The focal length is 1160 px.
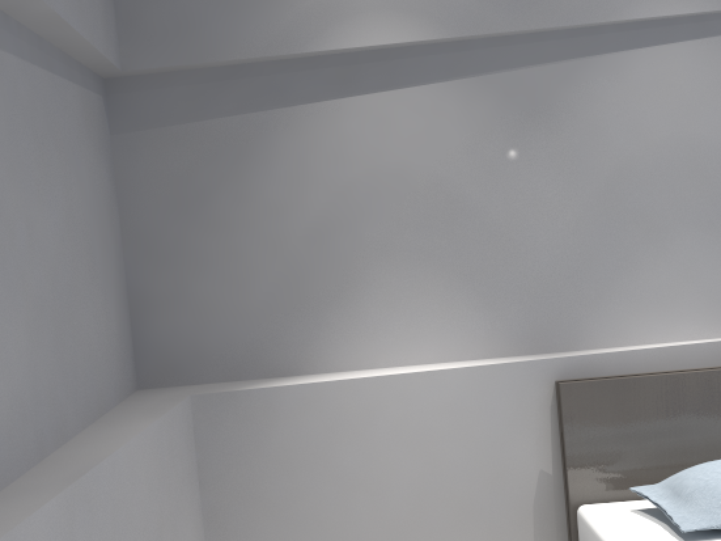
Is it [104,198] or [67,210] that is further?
[104,198]

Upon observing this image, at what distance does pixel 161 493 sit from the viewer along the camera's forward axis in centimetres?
326

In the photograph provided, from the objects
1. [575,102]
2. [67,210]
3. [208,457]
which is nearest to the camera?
[67,210]

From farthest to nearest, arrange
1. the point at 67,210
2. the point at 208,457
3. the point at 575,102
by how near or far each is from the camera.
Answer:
the point at 575,102, the point at 208,457, the point at 67,210

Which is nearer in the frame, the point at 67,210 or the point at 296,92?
the point at 67,210

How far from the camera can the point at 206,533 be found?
382cm

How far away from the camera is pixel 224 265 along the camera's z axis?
13.4ft

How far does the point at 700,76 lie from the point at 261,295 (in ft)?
5.48

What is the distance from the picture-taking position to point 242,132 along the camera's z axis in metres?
4.06

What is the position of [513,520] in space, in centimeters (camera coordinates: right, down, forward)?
(52, 85, 395)

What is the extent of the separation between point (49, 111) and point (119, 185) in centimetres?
87

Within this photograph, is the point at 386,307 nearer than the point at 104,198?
No

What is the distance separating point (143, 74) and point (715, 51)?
6.40 ft

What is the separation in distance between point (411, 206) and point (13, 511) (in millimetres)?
2174

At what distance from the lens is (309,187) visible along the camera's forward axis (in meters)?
4.07

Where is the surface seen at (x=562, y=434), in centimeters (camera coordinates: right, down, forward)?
(68, 55, 394)

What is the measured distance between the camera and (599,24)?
13.3ft

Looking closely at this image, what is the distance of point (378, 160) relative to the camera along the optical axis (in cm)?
407

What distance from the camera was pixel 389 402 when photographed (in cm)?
389

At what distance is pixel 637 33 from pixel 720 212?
2.21 feet

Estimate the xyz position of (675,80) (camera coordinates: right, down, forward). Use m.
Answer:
(1.07, -0.64, 4.08)

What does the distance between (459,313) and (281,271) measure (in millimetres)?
640

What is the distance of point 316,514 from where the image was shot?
3.87 meters
